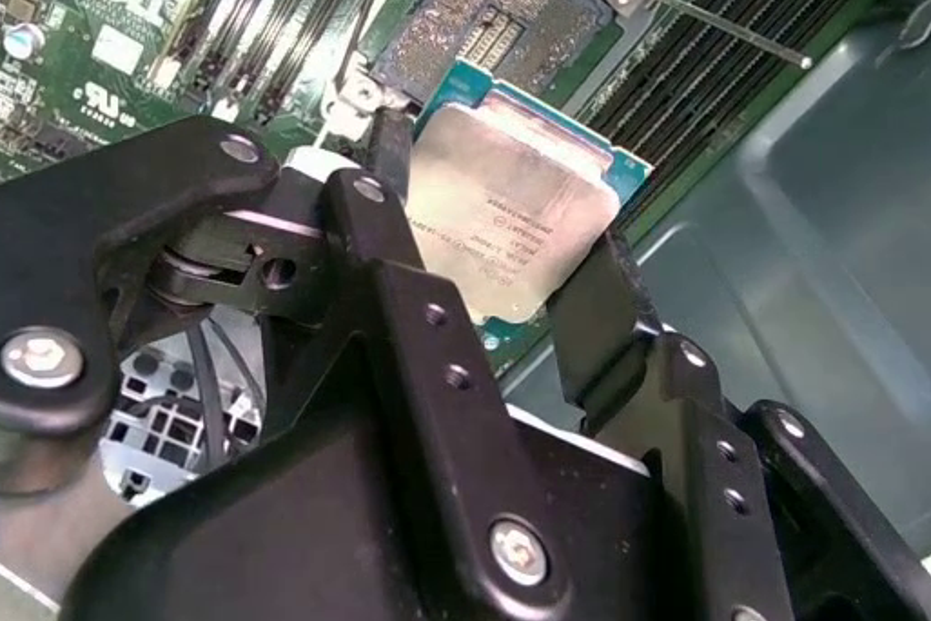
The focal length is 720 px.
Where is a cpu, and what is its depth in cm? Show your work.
Position in the image: (523, 211)
Endpoints: (412, 145), (584, 257)
Span in the image = sqrt((584 - 412)**2 + (257 - 145)**2) = 205 px
Physical span ~ 4.3 cm
Depth = focal length * physical span / span in the image = 720 * 4.3 / 205 = 15.1 cm
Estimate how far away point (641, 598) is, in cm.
7.3
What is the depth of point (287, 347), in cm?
10.8
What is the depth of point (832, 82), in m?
0.225
